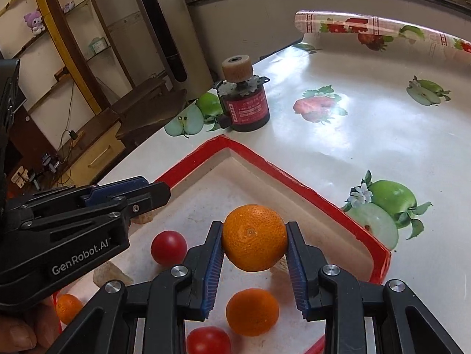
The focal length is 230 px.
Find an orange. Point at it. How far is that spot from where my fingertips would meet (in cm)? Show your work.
Where the fingertips would meet: pixel (254, 232), depth ≈ 12.9 cm
Orange: pixel (254, 231), depth ≈ 10.1 cm
Forward = object depth − fingertip depth = 10.1 − 12.9 = -2.8 cm
Right of the fingertips ≈ -0.1 cm
Down from the fingertips ≈ -0.9 cm
Distance = √(forward² + right² + down²) = √((-2.8)² + (-0.1)² + (-0.9)²) = 2.9 cm
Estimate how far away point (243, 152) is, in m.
0.226
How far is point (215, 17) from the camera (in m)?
1.506
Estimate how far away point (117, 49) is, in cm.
138.2
